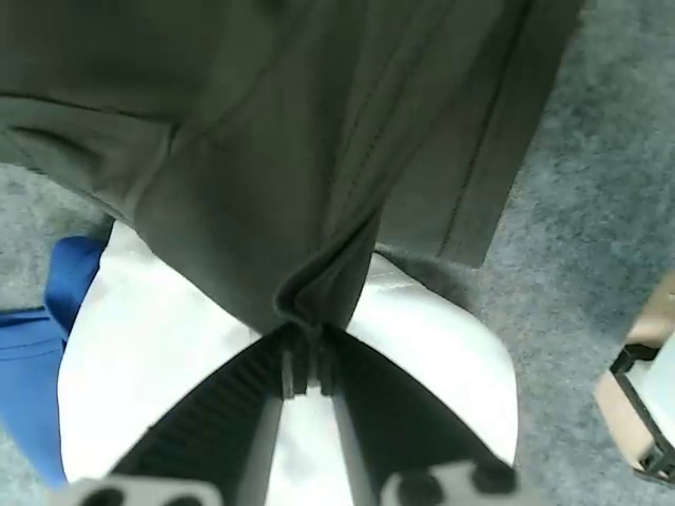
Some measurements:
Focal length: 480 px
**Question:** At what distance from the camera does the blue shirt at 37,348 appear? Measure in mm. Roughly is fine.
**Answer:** Estimated at 215mm.

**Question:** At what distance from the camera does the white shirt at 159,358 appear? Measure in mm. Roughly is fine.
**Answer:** Estimated at 186mm.

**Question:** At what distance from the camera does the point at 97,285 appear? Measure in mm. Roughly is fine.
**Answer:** Estimated at 181mm.

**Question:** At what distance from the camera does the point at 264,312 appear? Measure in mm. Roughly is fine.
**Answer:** Estimated at 165mm.

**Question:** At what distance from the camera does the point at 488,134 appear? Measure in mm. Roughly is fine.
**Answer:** Estimated at 184mm.

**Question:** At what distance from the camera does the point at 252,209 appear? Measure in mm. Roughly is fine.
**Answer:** Estimated at 170mm.

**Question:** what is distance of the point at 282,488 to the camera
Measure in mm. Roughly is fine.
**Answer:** Depth: 204mm.

